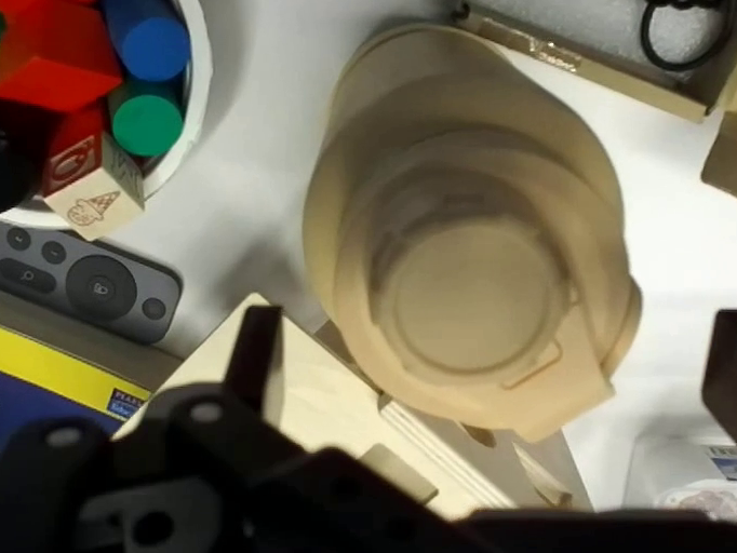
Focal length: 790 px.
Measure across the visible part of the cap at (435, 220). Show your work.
True size ~ 8.9 cm
Edges: (309, 186), (631, 274)
Size in the image = sqrt((631 - 309)**2 + (274 - 186)**2) = 334 px
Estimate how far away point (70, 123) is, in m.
0.36
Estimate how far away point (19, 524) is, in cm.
9.1
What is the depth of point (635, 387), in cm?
46.2
